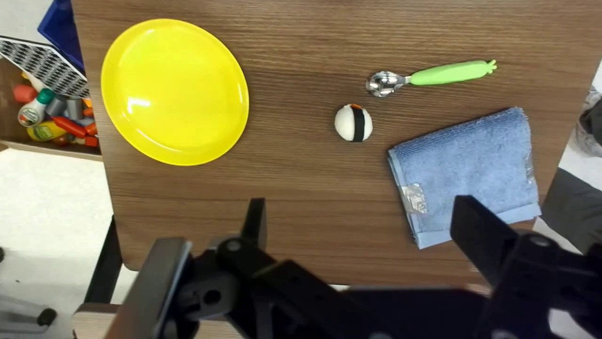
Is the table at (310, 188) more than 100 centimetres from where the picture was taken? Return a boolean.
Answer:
false
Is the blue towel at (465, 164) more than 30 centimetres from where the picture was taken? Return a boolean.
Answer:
true
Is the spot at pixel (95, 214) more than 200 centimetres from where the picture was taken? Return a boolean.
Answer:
false
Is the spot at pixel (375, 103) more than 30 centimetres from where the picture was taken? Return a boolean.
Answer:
true
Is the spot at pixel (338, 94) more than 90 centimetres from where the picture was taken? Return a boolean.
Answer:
false
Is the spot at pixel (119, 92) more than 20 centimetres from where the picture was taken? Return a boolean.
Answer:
true
